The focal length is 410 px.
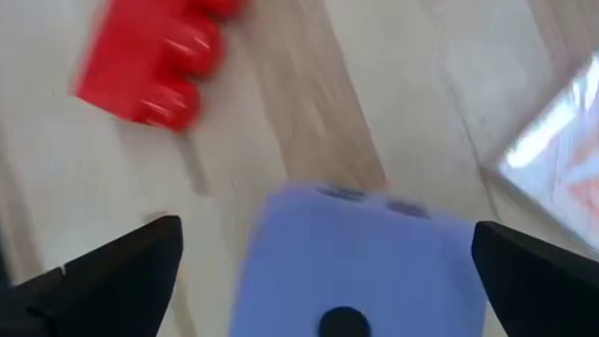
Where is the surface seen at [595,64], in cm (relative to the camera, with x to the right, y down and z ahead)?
(12.0, -4.2, 16.7)

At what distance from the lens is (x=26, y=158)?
0.808 ft

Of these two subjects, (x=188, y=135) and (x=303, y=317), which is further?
(x=188, y=135)

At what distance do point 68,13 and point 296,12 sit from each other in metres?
0.14

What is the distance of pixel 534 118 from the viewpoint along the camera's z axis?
190mm

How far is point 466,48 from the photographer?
0.20 meters

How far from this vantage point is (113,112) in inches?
7.86

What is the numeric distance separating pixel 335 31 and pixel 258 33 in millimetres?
40

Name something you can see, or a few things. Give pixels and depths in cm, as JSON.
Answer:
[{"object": "cube", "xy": [354, 290], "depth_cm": 12.9}]

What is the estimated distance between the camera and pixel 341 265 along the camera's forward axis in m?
0.13

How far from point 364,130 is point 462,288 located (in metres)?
0.10

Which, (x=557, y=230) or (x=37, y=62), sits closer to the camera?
(x=557, y=230)

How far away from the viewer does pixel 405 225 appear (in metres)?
0.13

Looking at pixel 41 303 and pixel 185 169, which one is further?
pixel 185 169

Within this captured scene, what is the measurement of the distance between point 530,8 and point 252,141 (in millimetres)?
146

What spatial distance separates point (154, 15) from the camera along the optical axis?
7.56 inches

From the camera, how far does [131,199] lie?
0.23 m

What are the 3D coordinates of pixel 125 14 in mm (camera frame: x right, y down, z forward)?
(-84, -74, 195)
